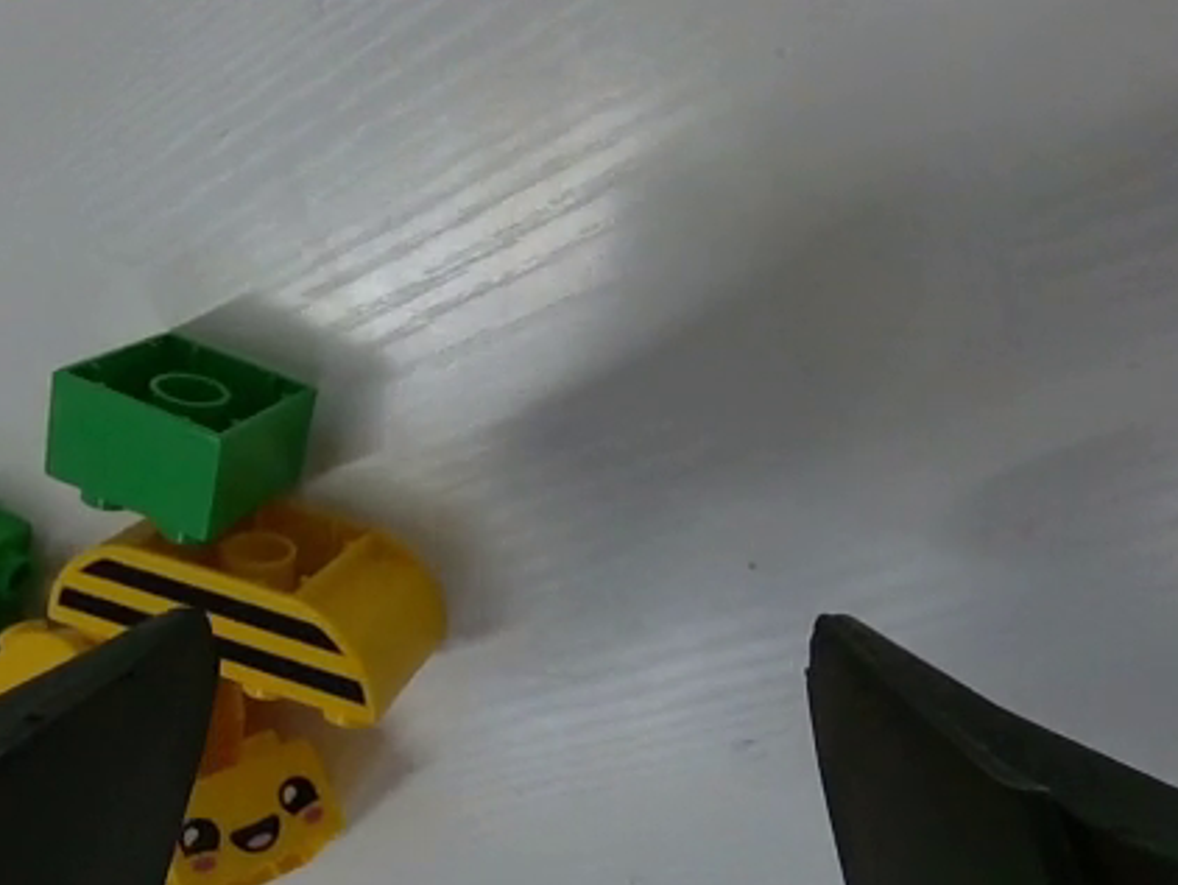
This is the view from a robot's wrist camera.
Question: If a gradient fades the image to black at its top edge, which of the striped yellow brick at [252, 618] or the green brick at [180, 434] would be dimmed more?
Answer: the green brick

Question: After a top-bottom mirror of this image, would the striped yellow brick at [252, 618] sit in the left or right half?
Answer: left

Question: Cropping in from just one edge, from which edge, top or bottom, would the green brick at [180, 434] survive longer than the striped yellow brick at [252, 618]?
Answer: bottom

